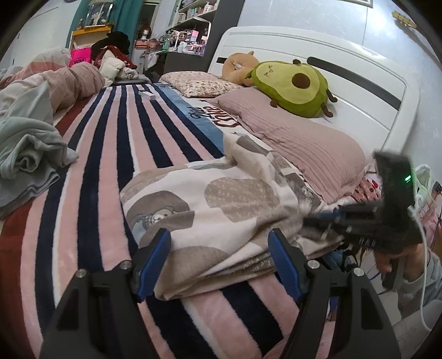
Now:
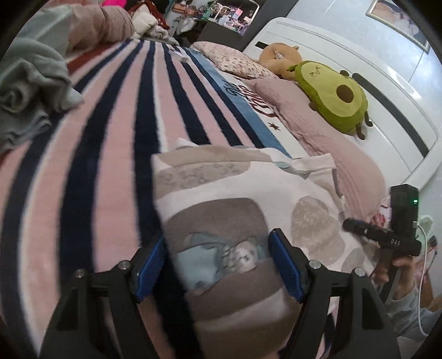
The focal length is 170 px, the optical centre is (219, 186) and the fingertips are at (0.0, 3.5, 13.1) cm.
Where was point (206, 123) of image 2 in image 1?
[170, 150]
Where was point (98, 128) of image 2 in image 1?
[92, 173]
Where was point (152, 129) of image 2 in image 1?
[129, 166]
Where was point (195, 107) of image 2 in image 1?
[161, 140]
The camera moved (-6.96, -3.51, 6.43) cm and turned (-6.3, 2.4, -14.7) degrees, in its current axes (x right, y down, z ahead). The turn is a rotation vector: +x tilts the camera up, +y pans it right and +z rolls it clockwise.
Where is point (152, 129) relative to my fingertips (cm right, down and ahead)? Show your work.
Match in image 1: (129, 166)
Lens distortion: too large to triangulate
Estimated depth ≈ 19.6 cm
Right of the camera ≈ -8.6 cm
Down from the camera ≈ -7.2 cm
Offset = (right, down, depth) - fingertips = (-8.6, -7.2, 19.6) - (0.0, 3.5, 13.1) = (-8.6, -10.7, 6.5) cm
Between the fingers? no
